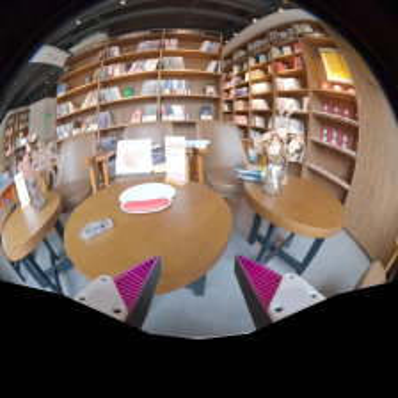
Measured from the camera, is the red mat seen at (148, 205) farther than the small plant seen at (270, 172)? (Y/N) N
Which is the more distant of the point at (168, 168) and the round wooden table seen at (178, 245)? The more distant is the point at (168, 168).
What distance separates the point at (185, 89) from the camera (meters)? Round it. I'd estimate 1.74 m.
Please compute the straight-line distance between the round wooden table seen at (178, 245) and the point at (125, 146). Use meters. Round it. Best guess: 1.07 m.
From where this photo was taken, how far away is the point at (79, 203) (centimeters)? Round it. It's 81 cm away.
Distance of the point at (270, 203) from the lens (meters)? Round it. Maybe 0.58 m.
